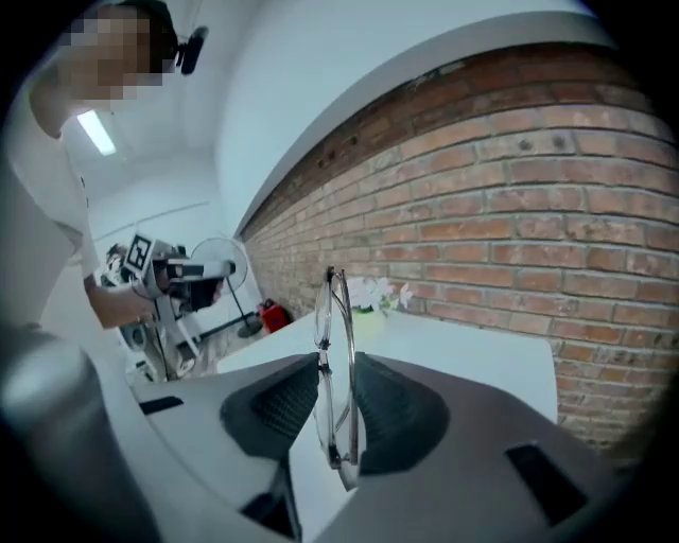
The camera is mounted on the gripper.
distance camera the surface at (263, 216)
(A) 76.4 cm
(B) 126.8 cm
B
Compared with the surface at (290, 277), is the surface at (257, 174) farther from the camera?
(A) Yes
(B) No
B
In terms of depth, which comes first from the camera: the surface at (442, 215) or the surface at (219, 287)?
(A) the surface at (219, 287)
(B) the surface at (442, 215)
A
The surface at (353, 299) vs the surface at (226, 351): is the first one nearer the camera?
(A) No
(B) Yes
B
Please estimate how far the surface at (257, 174) lies from the surface at (290, 277).
(A) 17.8 cm
(B) 36.8 cm
(C) 76.0 cm
C
Using depth, how far is the surface at (226, 351) from the surface at (219, 287)?
(A) 225.0 cm
(B) 134.2 cm
A
